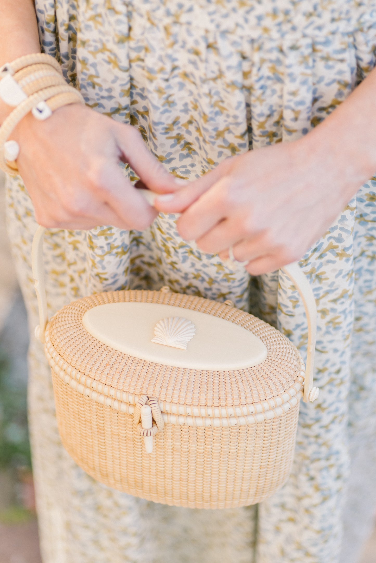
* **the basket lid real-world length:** 7.1 inches
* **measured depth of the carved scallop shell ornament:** 21.7 inches
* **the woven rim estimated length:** 7.0 inches
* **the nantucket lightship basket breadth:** 7.7 inches
